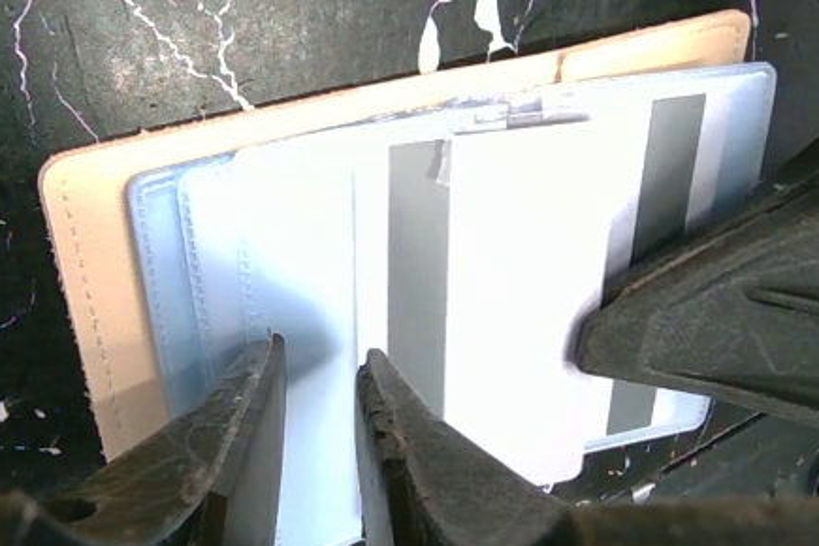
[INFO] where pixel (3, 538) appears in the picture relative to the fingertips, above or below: below
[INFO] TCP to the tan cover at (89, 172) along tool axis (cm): 1.1
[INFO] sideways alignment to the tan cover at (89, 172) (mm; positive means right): -35
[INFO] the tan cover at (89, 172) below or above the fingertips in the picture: above
